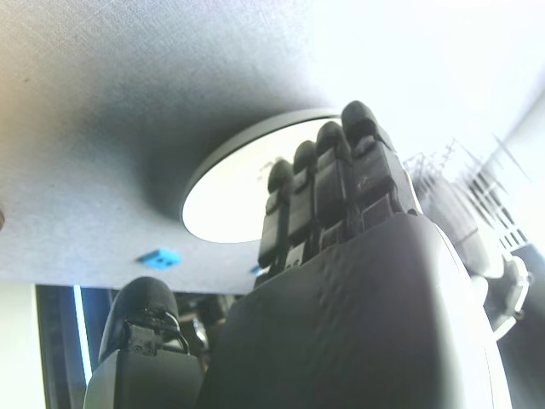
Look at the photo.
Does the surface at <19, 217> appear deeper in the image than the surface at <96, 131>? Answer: yes
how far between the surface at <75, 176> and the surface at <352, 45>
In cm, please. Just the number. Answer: 19.2
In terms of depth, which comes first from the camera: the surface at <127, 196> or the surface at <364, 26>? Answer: surface at <364, 26>
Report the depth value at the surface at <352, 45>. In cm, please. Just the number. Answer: 17.3
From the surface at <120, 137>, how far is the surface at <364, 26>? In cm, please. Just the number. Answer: 15.7
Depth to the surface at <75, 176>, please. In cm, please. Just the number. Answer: 17.4
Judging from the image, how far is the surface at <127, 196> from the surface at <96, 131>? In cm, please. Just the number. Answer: 6.8
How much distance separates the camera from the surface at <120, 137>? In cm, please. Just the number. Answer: 16.2
